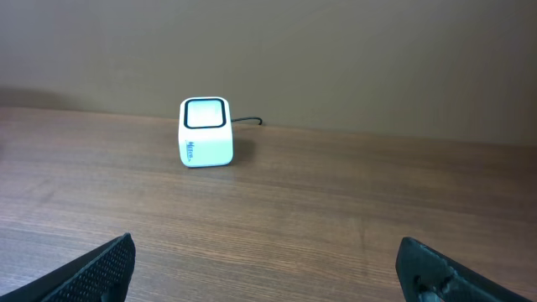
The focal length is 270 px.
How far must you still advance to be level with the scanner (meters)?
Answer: 0.355 m
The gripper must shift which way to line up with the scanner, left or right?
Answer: left
